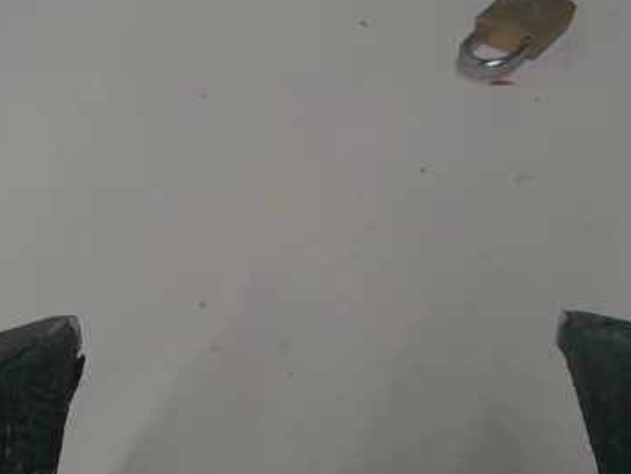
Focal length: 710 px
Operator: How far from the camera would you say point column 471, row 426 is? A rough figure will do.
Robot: approximately 0.14 meters
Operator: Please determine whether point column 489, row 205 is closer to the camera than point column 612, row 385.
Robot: no
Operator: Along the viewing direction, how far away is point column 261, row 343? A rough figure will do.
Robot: approximately 0.16 meters
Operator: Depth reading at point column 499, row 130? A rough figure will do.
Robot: approximately 0.20 meters
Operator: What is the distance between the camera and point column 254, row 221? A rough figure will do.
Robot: approximately 0.19 meters
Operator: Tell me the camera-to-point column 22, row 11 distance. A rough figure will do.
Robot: approximately 0.28 meters
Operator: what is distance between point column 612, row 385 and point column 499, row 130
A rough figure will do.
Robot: approximately 0.13 meters
